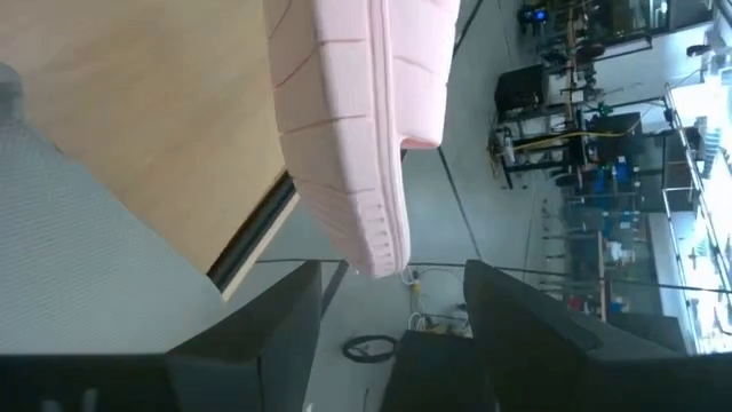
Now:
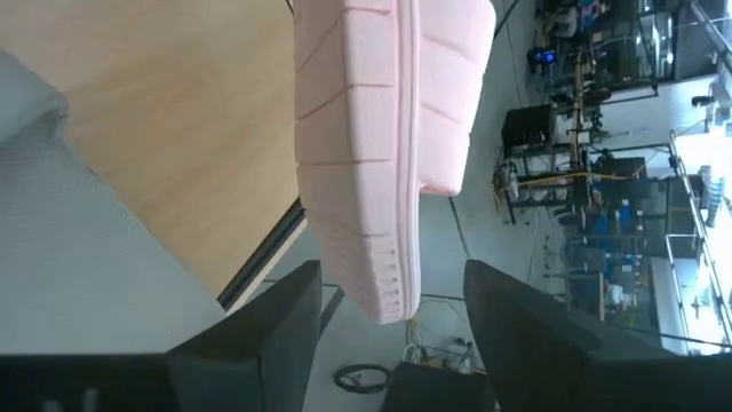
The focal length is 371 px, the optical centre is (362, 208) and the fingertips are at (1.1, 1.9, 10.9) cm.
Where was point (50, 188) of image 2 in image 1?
[16, 170]
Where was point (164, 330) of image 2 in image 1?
[156, 309]
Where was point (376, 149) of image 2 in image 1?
[353, 104]
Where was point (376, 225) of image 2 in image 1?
[360, 180]
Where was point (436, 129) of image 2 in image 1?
[411, 80]
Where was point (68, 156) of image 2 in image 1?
[30, 134]
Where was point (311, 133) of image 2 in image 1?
[290, 98]
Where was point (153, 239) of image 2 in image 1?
[134, 219]
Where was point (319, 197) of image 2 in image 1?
[305, 162]
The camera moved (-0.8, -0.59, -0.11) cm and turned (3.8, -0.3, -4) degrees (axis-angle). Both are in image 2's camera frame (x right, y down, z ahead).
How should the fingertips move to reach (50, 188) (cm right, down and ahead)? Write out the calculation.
Match in image 1: (16, 170)
Lens distortion: small
With the camera's turn undone = (16, 170) rotated by (-3.8, 0.3, 4) degrees = (24, 171)
Disparity in x = 24 − 50 = -26 px
Pixels from centre = 24 − 362 = -338 px
Depth = (focal length × move right − pixels from centre × move ahead) / disparity = (371 × (-0.8) − (-338) × (-0.11)) / (-26) = (-296.8 − 37.18) / (-26) = -333.98 / (-26) = 12.8 cm
Right of the camera = (x − centre x) × depth / focal length = (50 − 362) × 12.8 / 371 = -10.8 cm
Down from the camera = (y − centre y) × depth / focal length = (188 − 208) × 12.8 / 371 = -0.7 cm
Offset = (right, down, depth) − fingertips = (-10.8, -0.7, 12.8) − (1.1, 1.9, 10.9) = (-11.9, -2.6, 1.9) cm
Between the fingers? no
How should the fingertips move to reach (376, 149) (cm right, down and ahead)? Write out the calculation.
Match in image 1: (353, 104)
Lens distortion: small
With the camera's turn undone = (353, 104) rotated by (-3.8, 0.3, 4) degrees = (361, 130)
Disparity in y = 130 − 149 = -19 px
Pixels from centre = 130 − 208 = -78 px
Depth = (focal length × move down − pixels from centre × move ahead) / disparity = (371 × (-0.59) − (-78) × (-0.11)) / (-19) = (-218.89 − 8.58) / (-19) = -227.47 / (-19) = 12.0 cm
Right of the camera = (x − centre x) × depth / focal length = (376 − 362) × 12.0 / 371 = 0.5 cm
Down from the camera = (y − centre y) × depth / focal length = (149 − 208) × 12.0 / 371 = -1.9 cm
Offset = (right, down, depth) − fingertips = (0.5, -1.9, 12.0) − (1.1, 1.9, 10.9) = (-0.6, -3.8, 1.1) cm
Between the fingers? no
